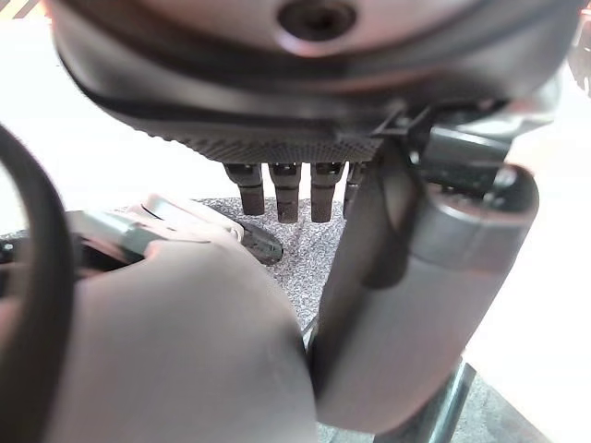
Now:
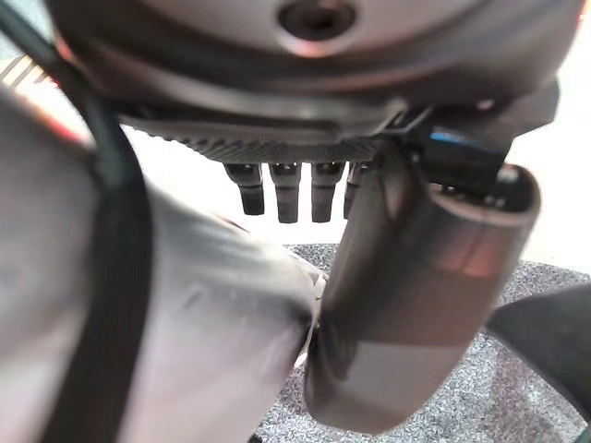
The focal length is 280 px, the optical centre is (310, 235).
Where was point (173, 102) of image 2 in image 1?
on the gripper
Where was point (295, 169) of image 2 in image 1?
on the gripper
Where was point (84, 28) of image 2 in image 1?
on the gripper
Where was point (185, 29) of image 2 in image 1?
on the gripper
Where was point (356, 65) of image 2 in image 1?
on the gripper
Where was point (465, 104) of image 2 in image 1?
on the gripper
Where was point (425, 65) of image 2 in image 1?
on the gripper
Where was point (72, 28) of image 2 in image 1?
on the gripper
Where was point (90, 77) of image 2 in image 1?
on the gripper
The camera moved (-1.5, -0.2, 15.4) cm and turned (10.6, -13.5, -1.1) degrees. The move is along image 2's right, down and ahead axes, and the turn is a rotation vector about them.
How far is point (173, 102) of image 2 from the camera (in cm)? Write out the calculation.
Same point in image 1: it moves with the camera, so can't triangulate
Depth ≈ 5.6 cm
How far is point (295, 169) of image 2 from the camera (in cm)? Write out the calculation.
Same point in image 1: it moves with the camera, so can't triangulate
Depth ≈ 13.4 cm
